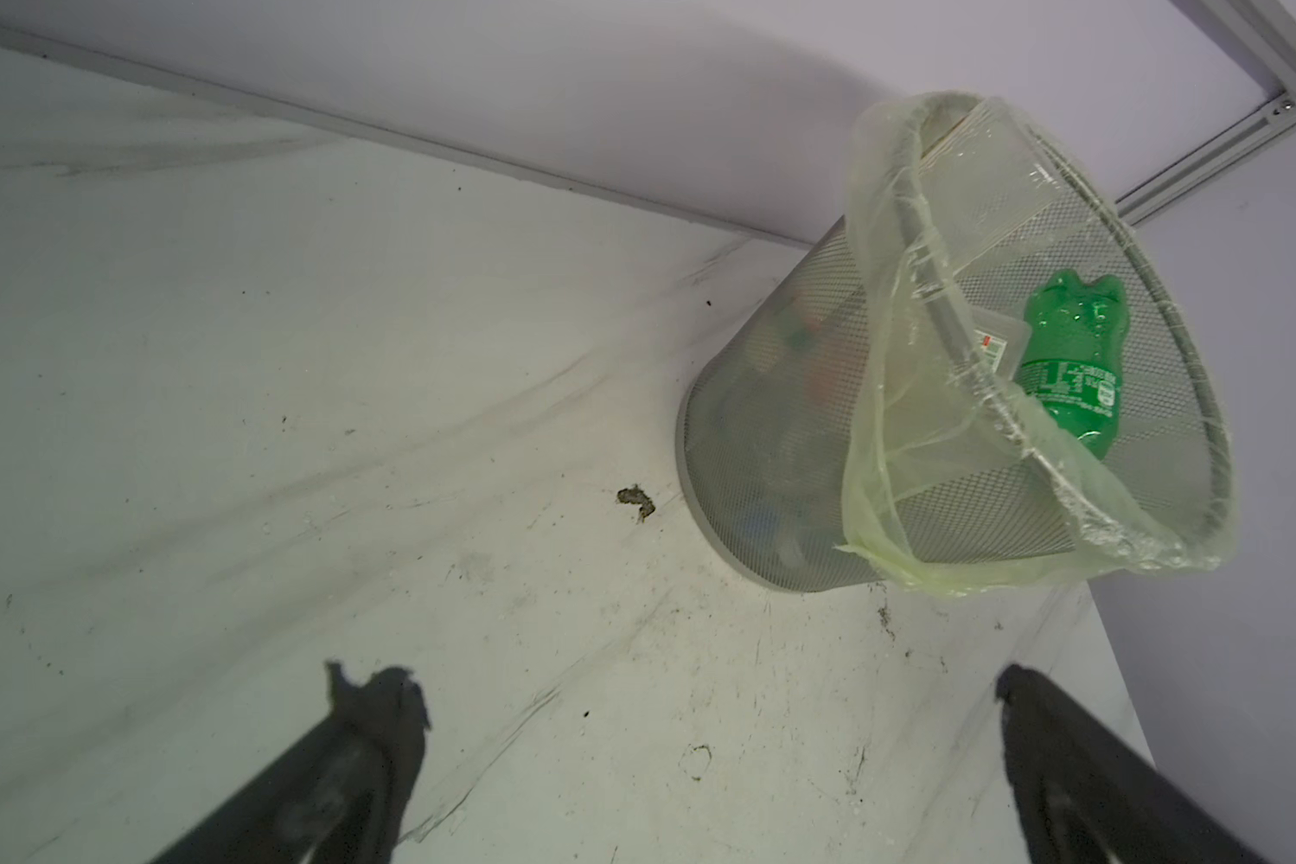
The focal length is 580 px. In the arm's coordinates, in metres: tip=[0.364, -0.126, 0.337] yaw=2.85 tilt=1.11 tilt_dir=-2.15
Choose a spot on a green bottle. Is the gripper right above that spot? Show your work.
Green bottle: pixel (1069, 374)
Going straight down, the gripper lands at: (437, 749)
Gap right in the image ≈ 0.285 m
Gap up in the image ≈ 0.184 m
Image right, in the arm's axes = (cos(yaw), sin(yaw)) = (cos(2.85), sin(2.85)) = (-0.958, 0.287)
Image up, in the arm's axes = (-sin(yaw), cos(yaw)) = (-0.287, -0.958)
Move = gap right · image right + gap up · image up = 0.285 · (-0.958, 0.287) + 0.184 · (-0.287, -0.958) = (-0.326, -0.094) m
Target = tip + move = (0.364, -0.126) + (-0.326, -0.094) = (0.038, -0.220) m
Length of the move = √((-0.326)² + (-0.094)²) = 0.339 m
Lined up (within 0.02 m)? 0.339 ≥ 0.02, so no
